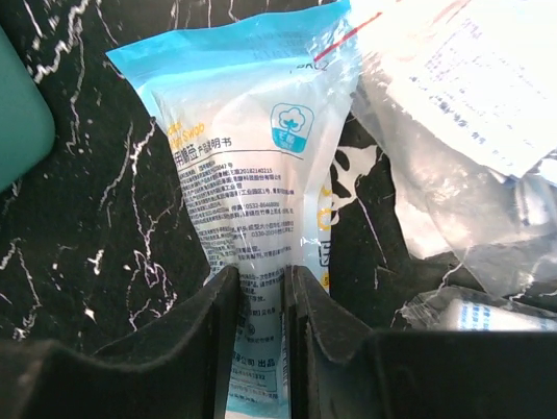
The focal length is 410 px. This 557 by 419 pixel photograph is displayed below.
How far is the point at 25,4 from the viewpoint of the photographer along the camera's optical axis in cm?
20.8

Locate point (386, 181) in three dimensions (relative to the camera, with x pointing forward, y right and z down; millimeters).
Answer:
(172, 46, -11)

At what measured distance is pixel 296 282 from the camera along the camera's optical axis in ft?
0.394

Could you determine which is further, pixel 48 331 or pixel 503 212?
pixel 48 331

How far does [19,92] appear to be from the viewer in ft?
0.612

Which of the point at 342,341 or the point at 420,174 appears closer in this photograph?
the point at 342,341

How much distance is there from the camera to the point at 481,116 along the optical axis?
0.117 metres

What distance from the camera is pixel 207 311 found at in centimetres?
9.6

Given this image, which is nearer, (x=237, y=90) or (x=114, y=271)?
(x=237, y=90)

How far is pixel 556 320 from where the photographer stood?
0.488 feet

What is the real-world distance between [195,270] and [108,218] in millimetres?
55

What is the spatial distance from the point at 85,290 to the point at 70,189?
5.8 centimetres

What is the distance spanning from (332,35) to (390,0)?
32 mm

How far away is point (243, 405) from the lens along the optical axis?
5.59 inches

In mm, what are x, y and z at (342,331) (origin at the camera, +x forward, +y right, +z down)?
(82, 13, 25)

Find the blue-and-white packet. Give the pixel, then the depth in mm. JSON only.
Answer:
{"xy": [247, 150], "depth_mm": 141}

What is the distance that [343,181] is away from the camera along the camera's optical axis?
178 mm

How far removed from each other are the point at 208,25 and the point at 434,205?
124 millimetres
